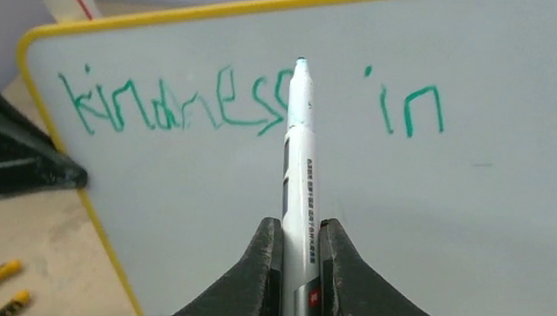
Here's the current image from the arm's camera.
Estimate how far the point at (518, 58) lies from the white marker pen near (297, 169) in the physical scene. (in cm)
15.8 centimetres
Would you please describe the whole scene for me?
A gripper holds a white marker pen upright in front of a whiteboard with a yellow frame. Green handwriting runs across the upper part of the board. A dark object reaches in from the left, and small orange-yellow items lie on a tan surface at the lower left.
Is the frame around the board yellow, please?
Yes, the frame around the board is yellow.
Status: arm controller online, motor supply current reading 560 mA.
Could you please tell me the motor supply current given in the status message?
The motor supply current is 560 mA.
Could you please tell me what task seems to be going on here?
Writing on a whiteboard
